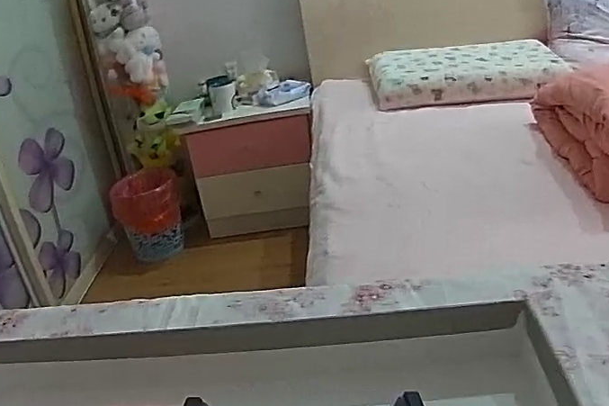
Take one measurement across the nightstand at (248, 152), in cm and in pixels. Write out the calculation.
Actual size ~ 45.8 cm
Edges: (241, 106), (261, 231)
Size in the image = sqrt((261 - 241)**2 + (231 - 106)**2) = 127 px
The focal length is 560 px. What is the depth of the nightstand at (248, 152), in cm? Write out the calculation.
Distance from the camera = focal length * actual size / size in the image = 560 * 45.8 / 127 = 202.0 cm
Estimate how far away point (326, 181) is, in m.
1.268
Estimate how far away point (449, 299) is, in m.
0.308
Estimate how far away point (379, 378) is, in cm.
25.2
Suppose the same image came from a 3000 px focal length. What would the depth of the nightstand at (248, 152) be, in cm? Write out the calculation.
Distance from the camera = focal length * actual size / size in the image = 3000 * 45.8 / 127 = 1081.9 cm
